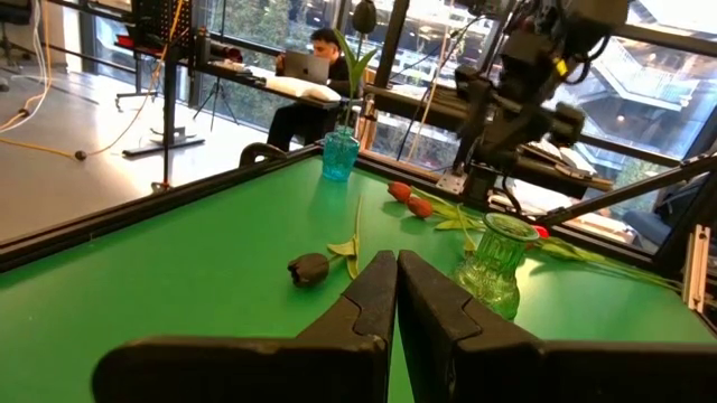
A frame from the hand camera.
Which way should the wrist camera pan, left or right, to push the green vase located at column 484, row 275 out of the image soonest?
left
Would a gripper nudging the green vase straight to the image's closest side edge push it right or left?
right
